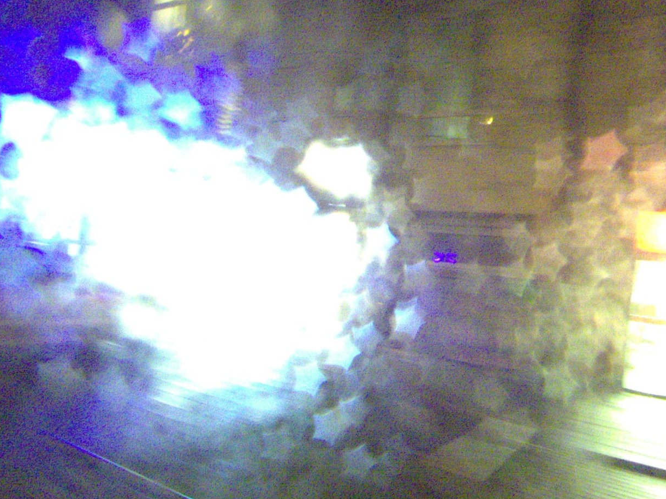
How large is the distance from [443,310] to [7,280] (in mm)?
5031

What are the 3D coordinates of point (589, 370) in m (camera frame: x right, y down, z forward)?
(4.36, 1.98, 8.97)

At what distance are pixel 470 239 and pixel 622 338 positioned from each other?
9.70 feet

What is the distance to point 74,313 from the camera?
6.92m

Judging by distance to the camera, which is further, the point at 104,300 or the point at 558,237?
the point at 558,237

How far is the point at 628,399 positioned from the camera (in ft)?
28.3

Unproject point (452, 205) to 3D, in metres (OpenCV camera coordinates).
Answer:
(2.18, -0.76, 9.79)

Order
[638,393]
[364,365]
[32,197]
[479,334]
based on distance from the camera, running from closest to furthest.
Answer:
[364,365] → [479,334] → [638,393] → [32,197]

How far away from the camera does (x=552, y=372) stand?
555 centimetres

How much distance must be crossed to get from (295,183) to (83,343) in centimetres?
667

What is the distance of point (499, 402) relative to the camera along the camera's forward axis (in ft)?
18.9

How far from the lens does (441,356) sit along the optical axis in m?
6.17

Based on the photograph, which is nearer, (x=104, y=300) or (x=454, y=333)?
(x=454, y=333)

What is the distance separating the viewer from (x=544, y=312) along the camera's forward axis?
5667mm

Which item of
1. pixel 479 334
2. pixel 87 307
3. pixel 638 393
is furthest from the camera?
pixel 638 393

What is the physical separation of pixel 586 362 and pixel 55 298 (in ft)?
26.9

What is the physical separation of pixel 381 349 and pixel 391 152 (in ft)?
4.52

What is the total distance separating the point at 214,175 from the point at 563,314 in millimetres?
10024

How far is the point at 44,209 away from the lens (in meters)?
18.6

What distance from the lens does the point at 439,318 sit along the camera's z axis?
6242 mm

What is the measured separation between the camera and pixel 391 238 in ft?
12.9

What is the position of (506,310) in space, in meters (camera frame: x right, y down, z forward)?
(1.91, 0.65, 5.84)
